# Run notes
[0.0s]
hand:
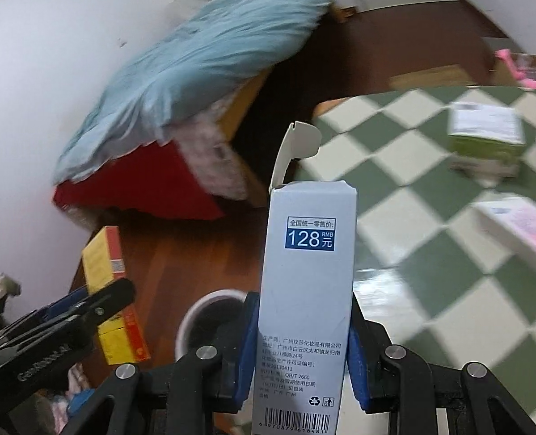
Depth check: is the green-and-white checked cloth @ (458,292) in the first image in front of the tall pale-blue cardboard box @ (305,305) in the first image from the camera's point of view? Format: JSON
{"answer": false}
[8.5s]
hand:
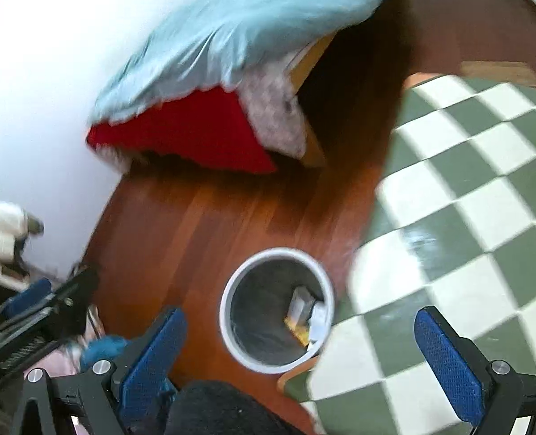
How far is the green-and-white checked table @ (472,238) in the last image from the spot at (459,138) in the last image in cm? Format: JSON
{"answer_cm": 15}
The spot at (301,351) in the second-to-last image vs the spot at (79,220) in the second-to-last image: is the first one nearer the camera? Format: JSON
{"answer": true}
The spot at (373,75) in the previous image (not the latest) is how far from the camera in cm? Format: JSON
{"answer_cm": 120}
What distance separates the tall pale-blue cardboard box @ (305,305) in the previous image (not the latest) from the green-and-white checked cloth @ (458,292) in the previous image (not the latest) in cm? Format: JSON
{"answer_cm": 21}
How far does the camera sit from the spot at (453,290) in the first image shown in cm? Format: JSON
{"answer_cm": 22}
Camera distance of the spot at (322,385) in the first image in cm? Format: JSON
{"answer_cm": 8}
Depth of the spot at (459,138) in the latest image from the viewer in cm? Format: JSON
{"answer_cm": 30}
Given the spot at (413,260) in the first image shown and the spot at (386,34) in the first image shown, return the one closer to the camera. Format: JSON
{"answer": "spot at (413,260) in the first image shown"}
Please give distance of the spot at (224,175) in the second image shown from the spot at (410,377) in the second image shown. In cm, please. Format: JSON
{"answer_cm": 113}
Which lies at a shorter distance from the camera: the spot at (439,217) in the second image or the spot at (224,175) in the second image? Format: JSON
{"answer": "spot at (439,217) in the second image"}
